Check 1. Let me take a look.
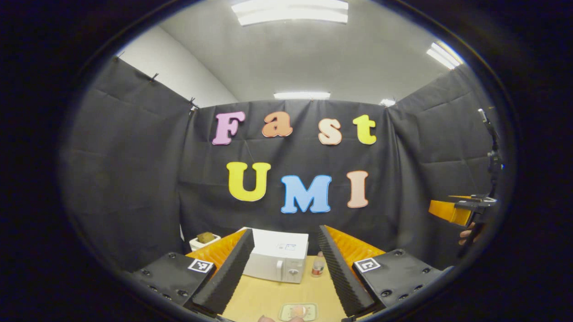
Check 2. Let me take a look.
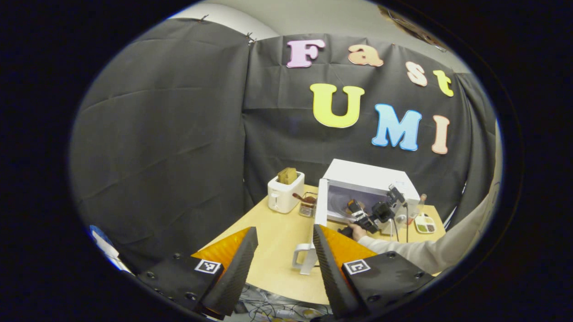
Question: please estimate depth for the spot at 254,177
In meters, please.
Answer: roughly 1.151 m

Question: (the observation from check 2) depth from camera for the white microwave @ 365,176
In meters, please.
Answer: roughly 0.585 m

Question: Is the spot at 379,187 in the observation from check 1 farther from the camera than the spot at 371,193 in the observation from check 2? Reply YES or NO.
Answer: YES

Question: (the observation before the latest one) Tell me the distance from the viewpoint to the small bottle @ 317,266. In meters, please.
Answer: roughly 0.538 m

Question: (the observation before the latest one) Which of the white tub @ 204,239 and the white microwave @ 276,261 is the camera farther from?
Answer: the white tub

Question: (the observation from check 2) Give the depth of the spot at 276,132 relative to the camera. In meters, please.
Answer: roughly 0.999 m

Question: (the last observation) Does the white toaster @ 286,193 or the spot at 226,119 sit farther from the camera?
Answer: the spot at 226,119

